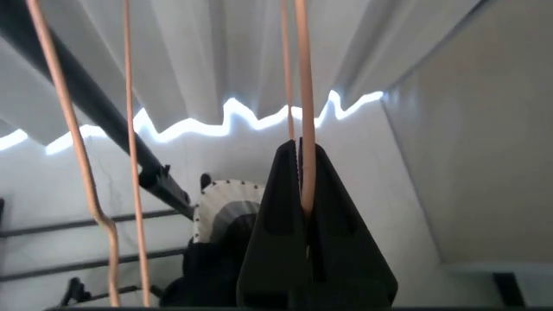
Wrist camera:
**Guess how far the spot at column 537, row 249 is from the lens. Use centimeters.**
The camera is 79.3cm from the spot at column 537, row 249.

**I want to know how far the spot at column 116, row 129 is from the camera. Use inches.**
I'd say 10.0in.

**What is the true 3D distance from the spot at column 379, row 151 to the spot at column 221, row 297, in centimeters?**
About 93.1cm, straight-line.

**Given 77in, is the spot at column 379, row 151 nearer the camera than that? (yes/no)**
Yes.

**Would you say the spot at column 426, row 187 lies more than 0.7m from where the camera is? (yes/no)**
Yes.

